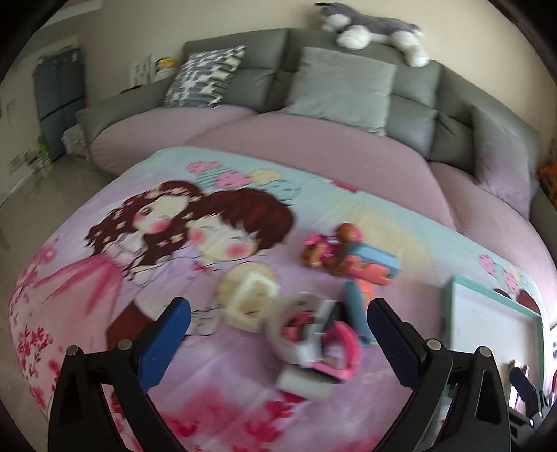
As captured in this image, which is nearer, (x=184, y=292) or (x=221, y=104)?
(x=184, y=292)

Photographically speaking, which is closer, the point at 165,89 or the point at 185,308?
the point at 185,308

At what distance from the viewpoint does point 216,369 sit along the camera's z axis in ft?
0.522

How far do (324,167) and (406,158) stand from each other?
14.03 inches

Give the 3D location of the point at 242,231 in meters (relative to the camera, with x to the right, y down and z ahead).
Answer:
(-0.045, -0.010, 0.272)

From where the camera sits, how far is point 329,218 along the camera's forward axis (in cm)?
30.3

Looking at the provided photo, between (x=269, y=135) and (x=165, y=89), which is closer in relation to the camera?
(x=269, y=135)

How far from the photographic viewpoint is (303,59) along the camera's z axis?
671mm

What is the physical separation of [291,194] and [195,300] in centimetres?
21.8

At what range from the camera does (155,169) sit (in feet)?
1.232

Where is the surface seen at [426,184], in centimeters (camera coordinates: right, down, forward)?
(39.7, -14.7, 45.6)

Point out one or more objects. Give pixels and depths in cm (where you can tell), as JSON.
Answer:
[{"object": "cartoon-print cloth", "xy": [115, 264], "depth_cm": 21.7}, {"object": "pink watch", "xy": [327, 344]}]

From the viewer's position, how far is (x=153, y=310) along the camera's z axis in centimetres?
18.9

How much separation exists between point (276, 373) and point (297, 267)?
0.120 metres

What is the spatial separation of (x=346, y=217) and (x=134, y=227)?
0.317 m

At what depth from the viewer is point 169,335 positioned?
0.261 feet

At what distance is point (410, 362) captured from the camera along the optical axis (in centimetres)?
6.1

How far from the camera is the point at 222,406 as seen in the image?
0.445 ft
